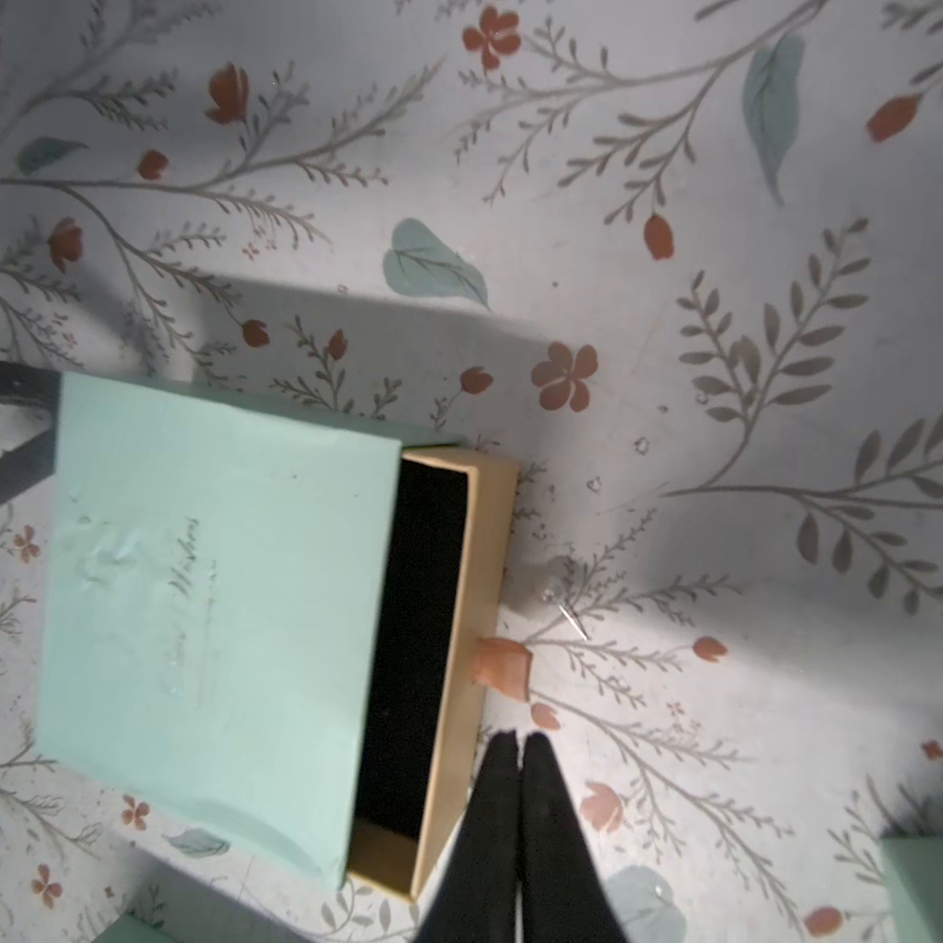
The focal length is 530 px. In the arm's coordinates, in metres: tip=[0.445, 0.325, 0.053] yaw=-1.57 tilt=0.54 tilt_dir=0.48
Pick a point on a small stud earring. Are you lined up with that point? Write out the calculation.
Small stud earring: pixel (564, 607)
Where the gripper would land: (570, 679)
Error right in the image: about -0.002 m
Error up in the image: about 0.017 m
Image right, in the arm's axes = (cos(yaw), sin(yaw)) = (cos(-1.57), sin(-1.57)) = (0.001, -1.000)
Image up, in the arm's axes = (-sin(yaw), cos(yaw)) = (1.000, 0.001)
Move = error right * image right + error up * image up = -0.002 * (0.001, -1.000) + 0.017 * (1.000, 0.001) = (0.017, 0.002) m
New position = tip + move = (0.445, 0.325) + (0.017, 0.002) = (0.462, 0.327) m
Length of the move = sqrt(0.017^2 + 0.002^2) = 0.017 m
Lined up (within 0.02 m)? 0.017 < 0.02, so yes
